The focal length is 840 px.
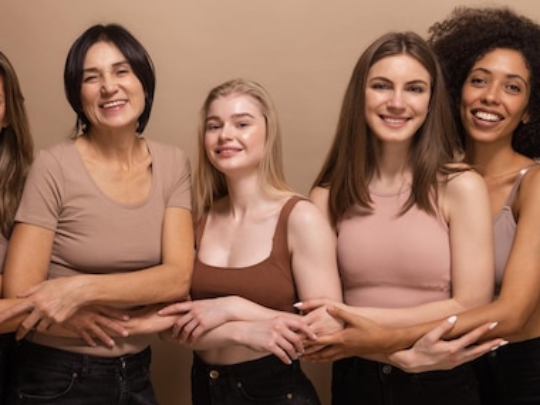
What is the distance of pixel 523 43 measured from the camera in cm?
269

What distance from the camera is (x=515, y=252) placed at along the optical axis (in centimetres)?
243

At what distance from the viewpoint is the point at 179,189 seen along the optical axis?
2514 mm

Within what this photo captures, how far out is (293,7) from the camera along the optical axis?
3307mm

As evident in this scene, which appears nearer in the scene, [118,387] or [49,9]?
[118,387]

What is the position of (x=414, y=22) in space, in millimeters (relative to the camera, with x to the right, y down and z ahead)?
(553, -696, 3298)

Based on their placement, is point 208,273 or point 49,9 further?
point 49,9

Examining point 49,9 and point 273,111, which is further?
point 49,9

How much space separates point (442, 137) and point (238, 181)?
0.61m

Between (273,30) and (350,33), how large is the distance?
298mm

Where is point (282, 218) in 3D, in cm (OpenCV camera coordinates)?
(3, 4, 242)

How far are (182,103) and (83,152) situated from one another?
941 mm

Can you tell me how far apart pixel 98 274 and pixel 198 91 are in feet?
3.90

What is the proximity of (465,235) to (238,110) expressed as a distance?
2.42 feet

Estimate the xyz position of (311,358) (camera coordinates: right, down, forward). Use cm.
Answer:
(12, 43, 235)

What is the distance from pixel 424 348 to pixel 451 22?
118cm

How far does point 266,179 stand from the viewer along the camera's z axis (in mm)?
2521

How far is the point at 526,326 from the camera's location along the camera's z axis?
8.41 feet

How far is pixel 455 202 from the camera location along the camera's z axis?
7.82 feet

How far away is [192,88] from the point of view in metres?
3.32

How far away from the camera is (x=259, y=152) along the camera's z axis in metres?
2.52
